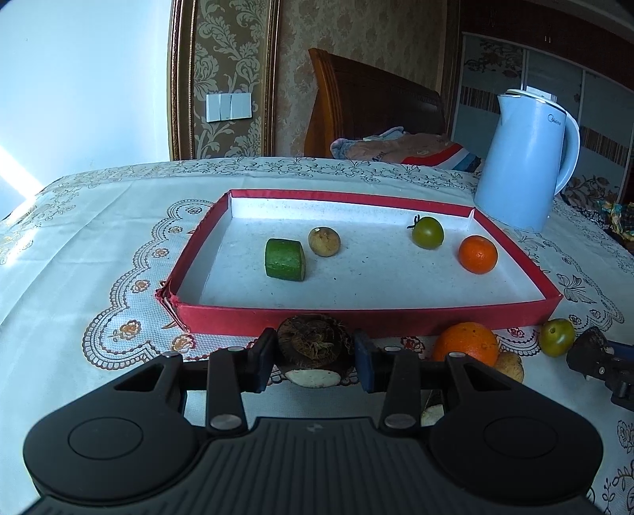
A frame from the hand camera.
[request] Which has the larger depth value, the brown root at pixel [313, 343] or the red tray at pixel [373, 319]?
A) the brown root
B) the red tray
[reply] B
[request] The spot at pixel [80, 389] is how far from the camera?
A) 62.3 cm
B) 6.1 cm
C) 13.2 cm
D) 28.7 cm
[reply] C
[request] The red tray at pixel [373, 319] is how far from the spot at pixel [80, 389]?
A) 9.4 cm
B) 41.1 cm
C) 19.7 cm
[reply] C
[request] How far off is the spot at pixel [393, 400] from whoever took this picture?
A) 6.8 cm
B) 3.4 cm
C) 13.7 cm
D) 1.7 cm
[reply] A
[request] How far do you reckon the spot at pixel [393, 400] is from the brown root at pixel [313, 343]?
A) 6.5 cm
B) 21.2 cm
C) 11.8 cm
D) 3.6 cm
[reply] A
[request] What is the depth value of the spot at pixel [540, 157]?
A) 35.3 cm
B) 125.0 cm
C) 66.4 cm
[reply] A
